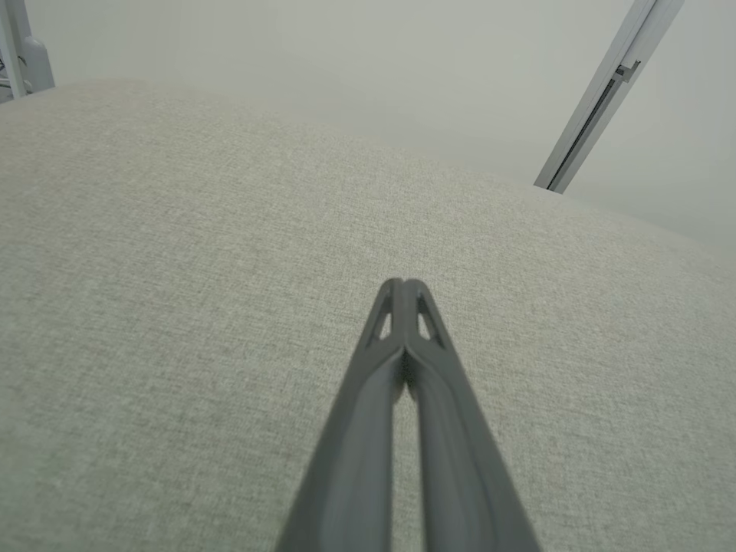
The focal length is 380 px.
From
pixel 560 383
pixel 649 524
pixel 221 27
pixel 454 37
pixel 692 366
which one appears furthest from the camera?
pixel 221 27

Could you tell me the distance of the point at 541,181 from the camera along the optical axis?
27.23 inches

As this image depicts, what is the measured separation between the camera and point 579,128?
0.621 metres

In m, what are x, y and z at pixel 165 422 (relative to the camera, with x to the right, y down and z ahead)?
(-0.073, 0.054, 0.147)

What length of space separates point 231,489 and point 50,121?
310 mm

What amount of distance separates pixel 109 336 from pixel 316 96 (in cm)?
61.6

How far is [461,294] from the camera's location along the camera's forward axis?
0.223 meters

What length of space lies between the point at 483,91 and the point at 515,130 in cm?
9.2

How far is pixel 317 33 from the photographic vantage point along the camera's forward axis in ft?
2.002

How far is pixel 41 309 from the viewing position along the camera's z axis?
0.561 feet

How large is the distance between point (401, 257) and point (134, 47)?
2.442 ft

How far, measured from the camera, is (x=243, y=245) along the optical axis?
0.219 meters

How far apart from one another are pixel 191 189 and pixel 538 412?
0.240 m

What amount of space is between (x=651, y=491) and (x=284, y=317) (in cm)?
18.9

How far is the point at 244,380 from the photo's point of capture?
0.162 metres

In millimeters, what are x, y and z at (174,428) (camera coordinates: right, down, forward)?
(-70, 55, 146)

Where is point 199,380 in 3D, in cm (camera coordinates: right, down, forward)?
(-6.7, 4.2, 16.0)

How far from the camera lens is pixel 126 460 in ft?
0.449

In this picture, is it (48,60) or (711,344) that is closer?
(711,344)

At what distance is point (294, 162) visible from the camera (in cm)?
30.8

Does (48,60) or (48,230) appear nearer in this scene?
(48,230)

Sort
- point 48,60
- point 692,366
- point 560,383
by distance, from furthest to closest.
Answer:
point 48,60 → point 692,366 → point 560,383
